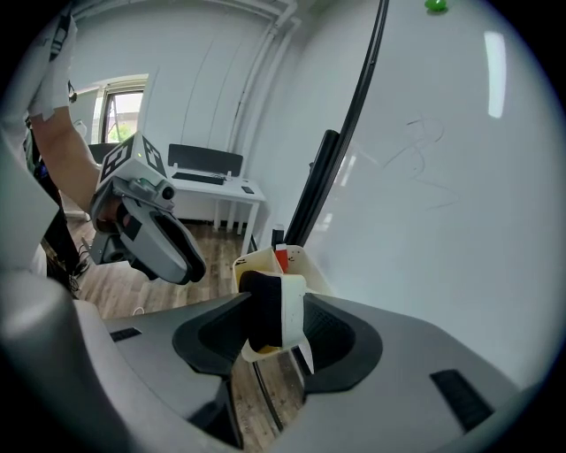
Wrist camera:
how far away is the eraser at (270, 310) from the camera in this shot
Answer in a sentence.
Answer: The eraser at (270, 310) sits 8.8 centimeters from the camera.
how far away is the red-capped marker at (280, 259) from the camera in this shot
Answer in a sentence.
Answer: The red-capped marker at (280, 259) sits 16.7 centimeters from the camera.
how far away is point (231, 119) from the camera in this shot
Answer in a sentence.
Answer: Point (231, 119) sits 113.0 centimeters from the camera.
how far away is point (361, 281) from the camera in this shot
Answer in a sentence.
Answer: Point (361, 281) sits 11.3 centimeters from the camera.
